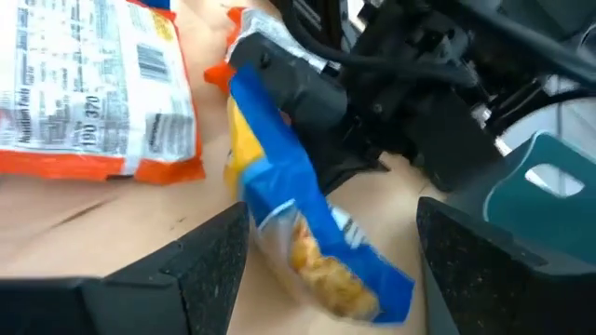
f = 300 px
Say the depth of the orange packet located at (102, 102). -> It's 0.164 m away.
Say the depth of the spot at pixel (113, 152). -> It's 0.165 m away.
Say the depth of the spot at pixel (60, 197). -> It's 0.164 m away.
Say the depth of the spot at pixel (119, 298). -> It's 0.041 m away.
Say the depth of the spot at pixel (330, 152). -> It's 0.198 m away.
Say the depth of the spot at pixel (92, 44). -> It's 0.174 m away.
